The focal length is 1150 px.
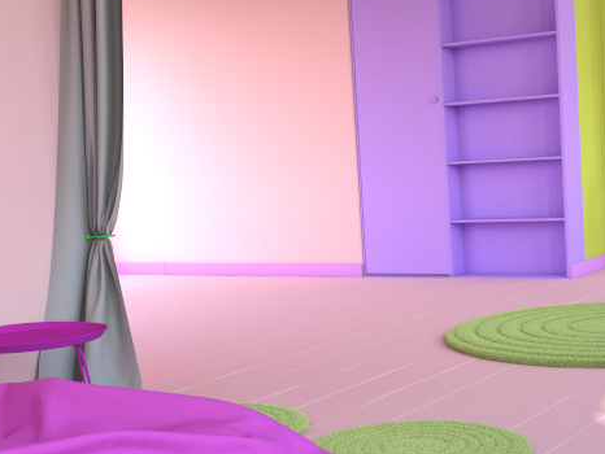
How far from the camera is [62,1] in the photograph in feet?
16.9

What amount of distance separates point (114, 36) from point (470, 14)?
4745 millimetres

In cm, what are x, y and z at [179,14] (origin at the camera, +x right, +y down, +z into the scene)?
(-113, -196, 1067)

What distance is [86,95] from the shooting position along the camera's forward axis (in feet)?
16.7

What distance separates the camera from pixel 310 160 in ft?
32.8

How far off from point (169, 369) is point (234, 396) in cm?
88

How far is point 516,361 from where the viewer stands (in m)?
5.53

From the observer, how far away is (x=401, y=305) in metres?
7.84

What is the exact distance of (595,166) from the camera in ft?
30.2

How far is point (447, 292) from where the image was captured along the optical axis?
8389mm

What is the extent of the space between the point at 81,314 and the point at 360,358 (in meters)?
1.52

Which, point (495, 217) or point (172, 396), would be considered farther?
point (495, 217)

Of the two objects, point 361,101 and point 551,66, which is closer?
point 551,66

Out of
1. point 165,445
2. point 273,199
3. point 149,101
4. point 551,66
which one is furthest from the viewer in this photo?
point 149,101

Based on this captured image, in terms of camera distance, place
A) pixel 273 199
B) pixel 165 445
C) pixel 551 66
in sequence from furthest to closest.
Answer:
pixel 273 199
pixel 551 66
pixel 165 445

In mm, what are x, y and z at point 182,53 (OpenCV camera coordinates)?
(-1110, -1603, 10691)

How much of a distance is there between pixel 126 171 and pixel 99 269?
6.15 meters

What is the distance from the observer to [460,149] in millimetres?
9422

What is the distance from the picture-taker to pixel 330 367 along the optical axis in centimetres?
572

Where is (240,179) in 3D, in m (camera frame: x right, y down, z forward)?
(-0.56, -0.43, 10.43)

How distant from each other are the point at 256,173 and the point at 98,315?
5.36 m

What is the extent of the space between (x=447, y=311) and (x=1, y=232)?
3394 millimetres
